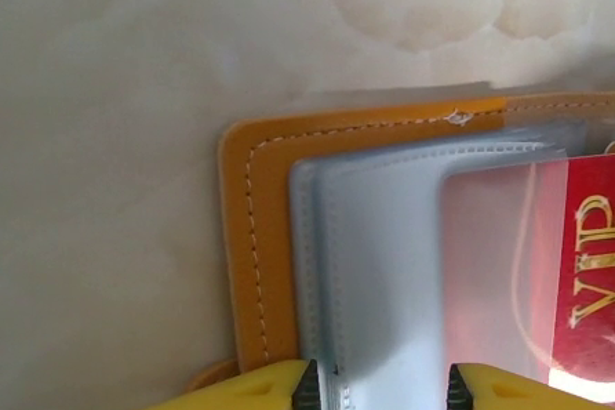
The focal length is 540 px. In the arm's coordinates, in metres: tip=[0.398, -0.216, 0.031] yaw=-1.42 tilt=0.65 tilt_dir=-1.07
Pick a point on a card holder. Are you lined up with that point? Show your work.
Card holder: at (257, 240)
Going straight down, the gripper lands at: (371, 376)
Error right in the picture ≈ -0.018 m
Error up in the picture ≈ 0.027 m
Picture right, in the arm's axes = (cos(yaw), sin(yaw)) = (cos(-1.42), sin(-1.42)) = (0.150, -0.989)
Picture up, in the arm's axes = (-sin(yaw), cos(yaw)) = (0.989, 0.150)
Move = error right × picture right + error up × picture up = -0.018 × (0.150, -0.989) + 0.027 × (0.989, 0.150) = (0.024, 0.022) m
Target = tip + move = (0.398, -0.216) + (0.024, 0.022) = (0.422, -0.194) m
Length of the move = √(0.024² + 0.022²) = 0.033 m
Lined up (within 0.02 m)? 0.033 ≥ 0.02, so no
